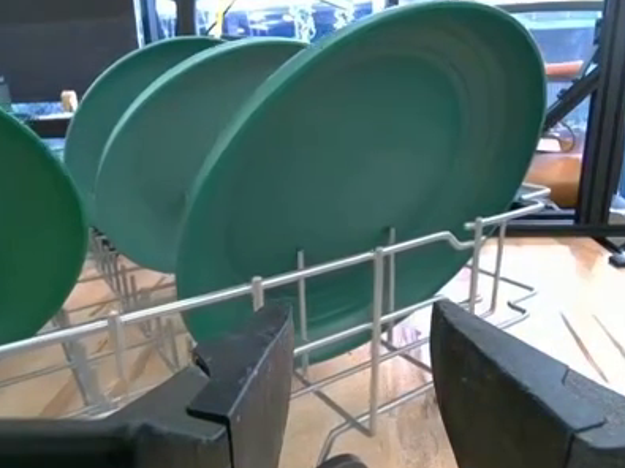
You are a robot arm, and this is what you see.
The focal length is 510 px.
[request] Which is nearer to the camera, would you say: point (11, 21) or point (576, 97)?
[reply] point (576, 97)
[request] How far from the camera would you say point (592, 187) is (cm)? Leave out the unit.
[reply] 66.4
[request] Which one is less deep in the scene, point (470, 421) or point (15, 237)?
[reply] point (470, 421)
